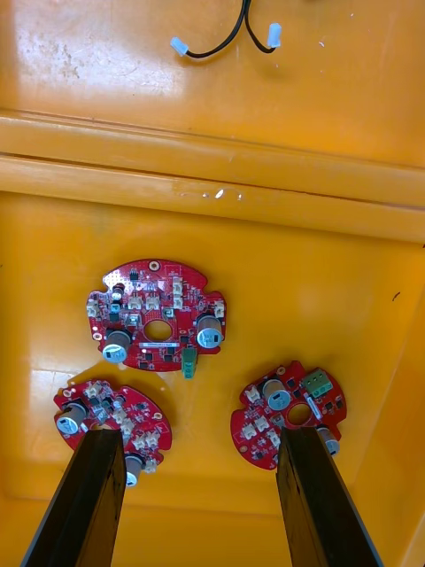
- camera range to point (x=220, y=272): 0.23 meters.
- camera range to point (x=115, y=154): 0.15 meters.
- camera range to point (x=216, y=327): 0.22 meters.
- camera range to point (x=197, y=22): 0.19 meters.
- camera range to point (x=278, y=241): 0.23 meters.
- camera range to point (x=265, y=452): 0.27 meters.
